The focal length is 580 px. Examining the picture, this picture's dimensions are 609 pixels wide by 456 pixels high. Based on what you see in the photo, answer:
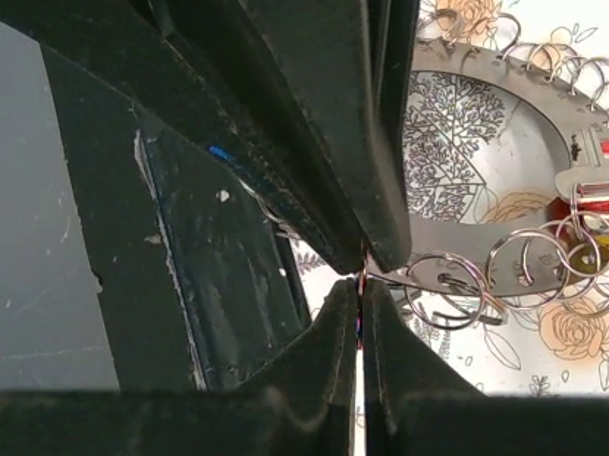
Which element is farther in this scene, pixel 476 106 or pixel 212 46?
pixel 476 106

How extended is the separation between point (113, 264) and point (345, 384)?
277 millimetres

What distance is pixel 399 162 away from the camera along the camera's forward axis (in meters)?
0.127

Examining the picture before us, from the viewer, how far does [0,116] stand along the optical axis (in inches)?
15.00

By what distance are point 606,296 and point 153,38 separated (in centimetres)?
20.7

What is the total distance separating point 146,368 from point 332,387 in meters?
0.266

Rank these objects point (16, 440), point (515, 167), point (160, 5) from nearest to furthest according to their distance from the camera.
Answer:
1. point (16, 440)
2. point (160, 5)
3. point (515, 167)

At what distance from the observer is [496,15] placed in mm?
243

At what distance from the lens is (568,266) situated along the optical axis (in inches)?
6.06

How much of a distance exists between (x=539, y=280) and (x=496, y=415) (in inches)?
5.34

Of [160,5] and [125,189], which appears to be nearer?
[160,5]

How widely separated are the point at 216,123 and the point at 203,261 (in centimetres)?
22.0

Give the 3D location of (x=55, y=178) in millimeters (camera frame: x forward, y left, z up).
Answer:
(358, 147, 30)

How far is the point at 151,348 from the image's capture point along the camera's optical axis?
1.059 feet

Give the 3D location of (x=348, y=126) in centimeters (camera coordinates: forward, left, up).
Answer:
(9.7, -0.8, 1.7)

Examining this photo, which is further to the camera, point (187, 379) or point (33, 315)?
point (33, 315)

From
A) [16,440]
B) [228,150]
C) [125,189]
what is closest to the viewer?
[16,440]

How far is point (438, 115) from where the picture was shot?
254 millimetres

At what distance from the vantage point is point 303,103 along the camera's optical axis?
93 millimetres

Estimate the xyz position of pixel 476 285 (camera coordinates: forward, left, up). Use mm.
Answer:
(159, -48, -16)

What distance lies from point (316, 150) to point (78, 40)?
41 mm

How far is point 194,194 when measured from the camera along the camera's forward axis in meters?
0.314

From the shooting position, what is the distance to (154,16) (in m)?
0.081
